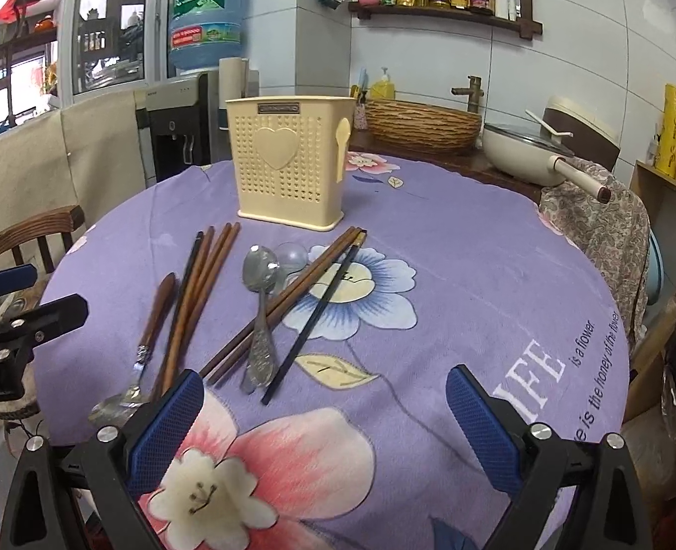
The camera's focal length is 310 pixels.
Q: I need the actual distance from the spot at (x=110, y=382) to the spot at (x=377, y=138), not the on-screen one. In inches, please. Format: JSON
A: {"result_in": 36.7}
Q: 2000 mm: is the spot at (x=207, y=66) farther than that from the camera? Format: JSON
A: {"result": false}
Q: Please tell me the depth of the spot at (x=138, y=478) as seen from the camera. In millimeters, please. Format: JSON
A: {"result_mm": 54}
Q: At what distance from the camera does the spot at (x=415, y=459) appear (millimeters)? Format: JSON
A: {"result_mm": 136}
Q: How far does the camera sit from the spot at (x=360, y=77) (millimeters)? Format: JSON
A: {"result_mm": 1101}
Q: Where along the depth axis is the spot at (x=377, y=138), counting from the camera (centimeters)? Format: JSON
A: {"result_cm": 89.1}
